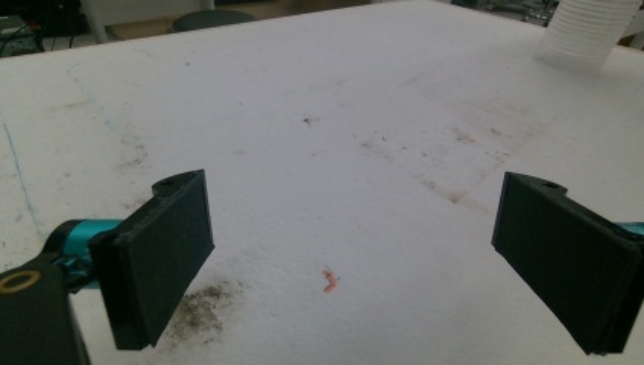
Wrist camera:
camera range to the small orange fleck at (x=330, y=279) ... 14.4 centimetres
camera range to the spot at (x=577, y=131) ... 26.4 centimetres
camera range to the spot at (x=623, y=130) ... 27.1 centimetres
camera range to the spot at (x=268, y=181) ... 19.2 centimetres
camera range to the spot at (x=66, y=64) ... 30.3 centimetres
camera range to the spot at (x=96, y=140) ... 21.4 centimetres
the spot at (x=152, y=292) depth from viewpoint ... 6.8 centimetres
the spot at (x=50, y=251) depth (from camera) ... 7.2 centimetres
